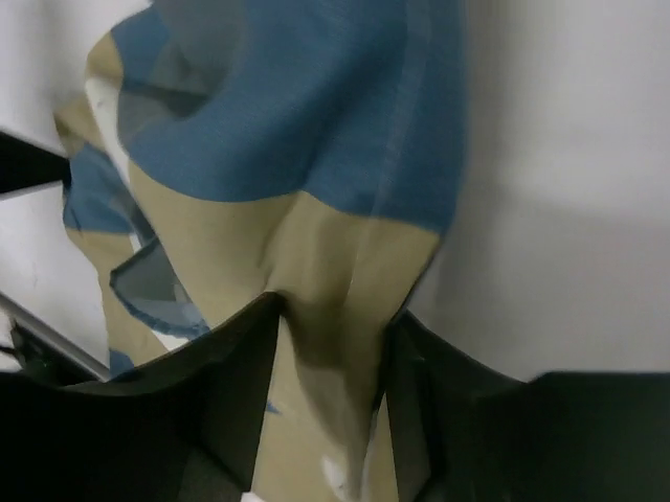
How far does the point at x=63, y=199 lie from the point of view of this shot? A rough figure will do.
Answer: About 15 inches
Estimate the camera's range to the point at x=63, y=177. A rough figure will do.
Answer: About 14 inches
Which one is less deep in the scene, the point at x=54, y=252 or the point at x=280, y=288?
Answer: The point at x=280, y=288
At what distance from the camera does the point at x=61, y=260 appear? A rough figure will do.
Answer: About 18 inches
